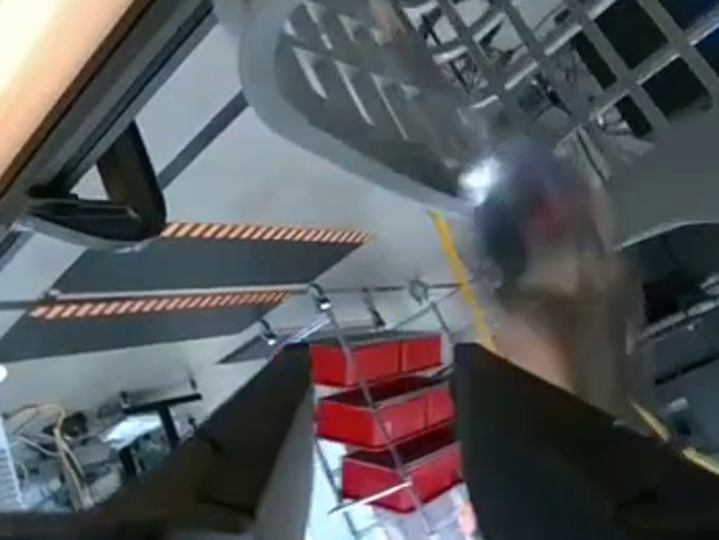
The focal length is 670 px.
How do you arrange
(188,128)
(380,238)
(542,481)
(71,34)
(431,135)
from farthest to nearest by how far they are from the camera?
1. (380,238)
2. (188,128)
3. (71,34)
4. (431,135)
5. (542,481)

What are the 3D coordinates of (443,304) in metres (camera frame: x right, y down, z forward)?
(0.532, 0.216, 4.342)

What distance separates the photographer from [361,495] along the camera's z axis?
10.711 ft

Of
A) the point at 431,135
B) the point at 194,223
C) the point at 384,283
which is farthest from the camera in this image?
the point at 384,283

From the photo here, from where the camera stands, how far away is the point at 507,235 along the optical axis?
139 mm

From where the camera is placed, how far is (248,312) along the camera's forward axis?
332.1 centimetres

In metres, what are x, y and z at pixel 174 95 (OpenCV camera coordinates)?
(-0.454, -0.425, 1.588)

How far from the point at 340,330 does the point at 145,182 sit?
3.31 meters

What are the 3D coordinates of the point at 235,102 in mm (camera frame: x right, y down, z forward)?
(-327, -442, 1726)

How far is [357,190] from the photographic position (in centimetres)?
259.6

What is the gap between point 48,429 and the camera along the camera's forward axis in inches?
141.95

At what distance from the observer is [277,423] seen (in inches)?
3.22

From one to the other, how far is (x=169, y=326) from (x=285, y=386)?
3054mm

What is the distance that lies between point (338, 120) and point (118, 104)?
0.617 feet

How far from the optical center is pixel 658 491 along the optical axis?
64 millimetres

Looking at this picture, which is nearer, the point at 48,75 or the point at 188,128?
the point at 48,75

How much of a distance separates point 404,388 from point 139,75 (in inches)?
138.39

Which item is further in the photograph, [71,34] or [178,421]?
[178,421]

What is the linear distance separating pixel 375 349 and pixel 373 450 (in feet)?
1.86

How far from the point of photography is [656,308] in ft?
7.61

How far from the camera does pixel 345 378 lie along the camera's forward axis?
3.46 m

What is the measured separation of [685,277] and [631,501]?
2577 mm
